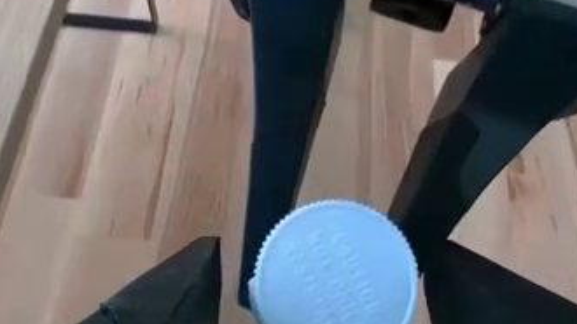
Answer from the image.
Of the point at x=355, y=100 and the point at x=341, y=260, which has the smaller depth?
the point at x=341, y=260
Less than 20in between the lens and the point at x=81, y=95? (yes/no)
yes
How far into the scene is the point at x=263, y=60, counting from the camera?
about 4.3in
I need to know which of the point at x=275, y=93 and the point at x=72, y=60 is farther from the camera.
the point at x=72, y=60
Find the depth of the point at x=51, y=160.
about 13.9in
Q: distance between the point at x=275, y=93 and the point at x=263, y=60?
about 0.3in
